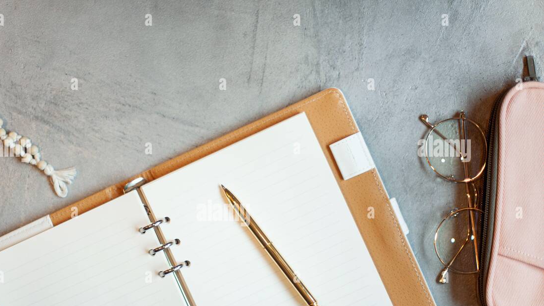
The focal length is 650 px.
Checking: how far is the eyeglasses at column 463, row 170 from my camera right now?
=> roughly 53.9 cm
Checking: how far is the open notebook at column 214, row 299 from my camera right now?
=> roughly 51.7 cm
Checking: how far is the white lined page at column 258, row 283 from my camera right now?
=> roughly 51.7 cm
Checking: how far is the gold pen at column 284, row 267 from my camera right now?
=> roughly 50.9 cm
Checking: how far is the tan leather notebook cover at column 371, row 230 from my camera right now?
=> roughly 51.7 cm
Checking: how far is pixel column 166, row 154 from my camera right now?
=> roughly 54.1 cm
